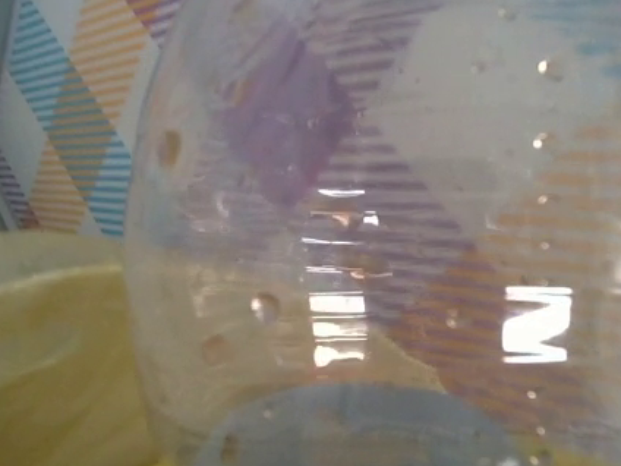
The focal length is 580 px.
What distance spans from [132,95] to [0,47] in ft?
0.72

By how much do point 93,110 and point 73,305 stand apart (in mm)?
317

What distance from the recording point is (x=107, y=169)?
476mm

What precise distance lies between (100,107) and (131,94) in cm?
4.8

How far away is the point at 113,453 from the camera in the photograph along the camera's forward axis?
0.28 metres

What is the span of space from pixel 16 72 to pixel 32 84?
35 millimetres

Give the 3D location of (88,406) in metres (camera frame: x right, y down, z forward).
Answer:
(-0.097, 0.076, 0.255)

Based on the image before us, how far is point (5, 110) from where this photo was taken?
1.961 feet

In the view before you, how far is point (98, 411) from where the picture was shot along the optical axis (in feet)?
0.85

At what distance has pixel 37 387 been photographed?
0.23 m

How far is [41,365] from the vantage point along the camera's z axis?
8.49 inches

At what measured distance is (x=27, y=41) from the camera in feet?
1.77

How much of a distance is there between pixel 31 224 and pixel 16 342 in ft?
1.45

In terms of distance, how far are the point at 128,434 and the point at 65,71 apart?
1.119 ft

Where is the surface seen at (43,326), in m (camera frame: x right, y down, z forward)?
(-0.090, 0.032, 0.198)

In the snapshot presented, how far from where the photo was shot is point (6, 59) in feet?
1.87

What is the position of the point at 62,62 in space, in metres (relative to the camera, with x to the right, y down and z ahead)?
(-0.206, -0.142, 0.499)

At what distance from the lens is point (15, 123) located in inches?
23.11
